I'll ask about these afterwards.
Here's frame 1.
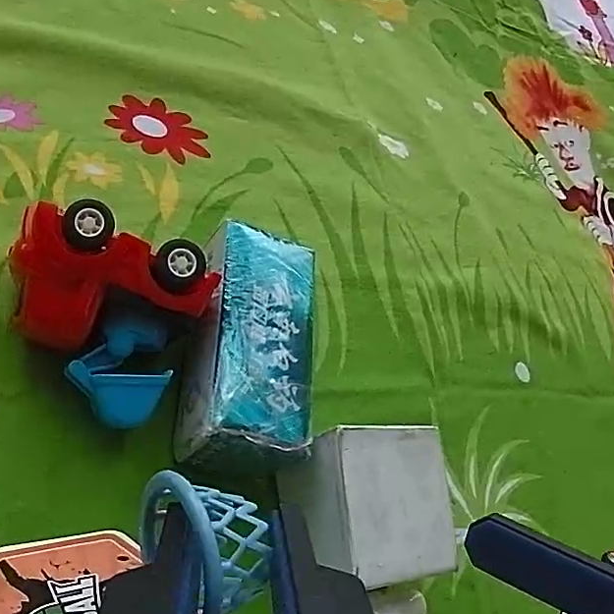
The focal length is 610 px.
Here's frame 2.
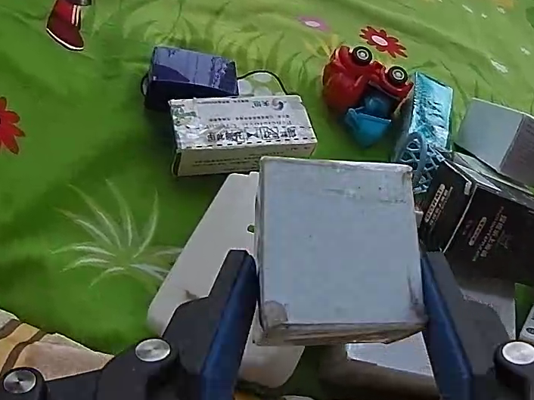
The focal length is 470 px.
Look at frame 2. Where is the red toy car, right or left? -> right
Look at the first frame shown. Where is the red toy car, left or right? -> left
